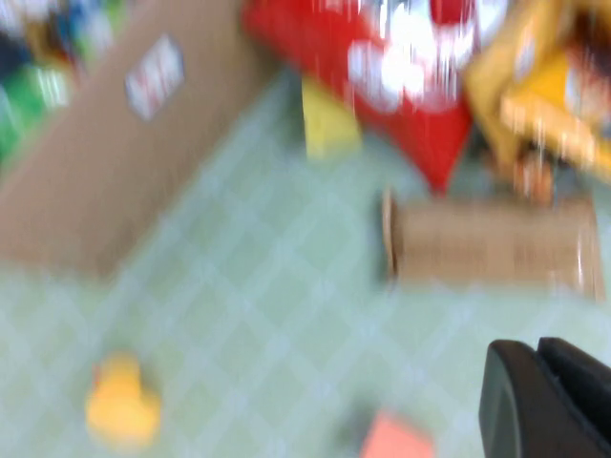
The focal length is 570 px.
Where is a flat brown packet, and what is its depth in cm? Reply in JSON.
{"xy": [487, 246], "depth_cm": 36.0}
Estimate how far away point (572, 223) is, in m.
0.348
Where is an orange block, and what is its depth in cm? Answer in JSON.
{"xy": [396, 441], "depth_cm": 34.0}
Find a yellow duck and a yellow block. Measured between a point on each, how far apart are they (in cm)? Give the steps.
Yellow duck: pixel (122, 404), depth ≈ 40.5 cm
Yellow block: pixel (327, 121), depth ≈ 37.5 cm
Gap across the image ≈ 23.9 cm
Depth gap = 40.5 - 37.5 = 3.0 cm
Distance = √(gap across the image² + depth gap²) = √(23.9² + 3.0²) = 24.1 cm
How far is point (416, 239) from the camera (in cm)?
37.7
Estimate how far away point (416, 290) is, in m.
0.385
